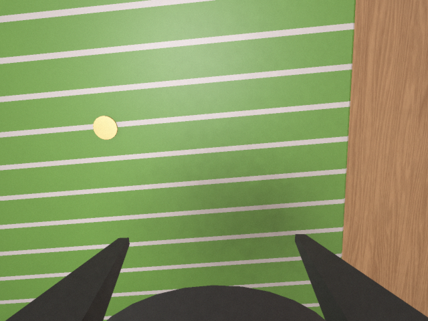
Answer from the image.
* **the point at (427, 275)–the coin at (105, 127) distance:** 1358 mm
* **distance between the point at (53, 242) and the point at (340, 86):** 311 mm
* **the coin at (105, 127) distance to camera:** 245 mm
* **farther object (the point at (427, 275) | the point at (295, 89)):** the point at (427, 275)
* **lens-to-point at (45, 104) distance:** 241 mm
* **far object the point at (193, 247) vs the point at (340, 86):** the point at (193, 247)
